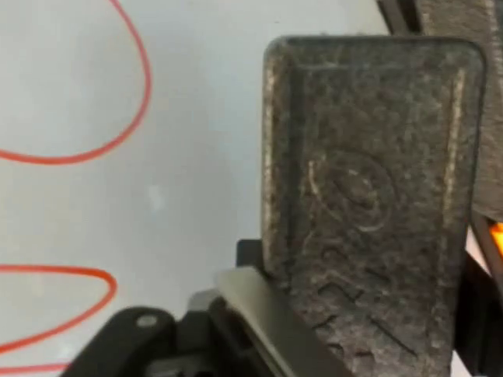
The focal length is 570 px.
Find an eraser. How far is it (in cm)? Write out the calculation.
Pixel: (368, 183)
Edge pixels: (262, 216), (466, 219)
Apparent size = √((466 − 262)² + (219 − 216)²) = 204 px
Actual size ≈ 4.9 cm
Distance = focal length × actual size ÷ apparent size = 570 × 4.9 ÷ 204 = 13.7 cm
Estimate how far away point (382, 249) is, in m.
0.14
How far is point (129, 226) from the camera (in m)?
0.24
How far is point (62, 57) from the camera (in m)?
0.23
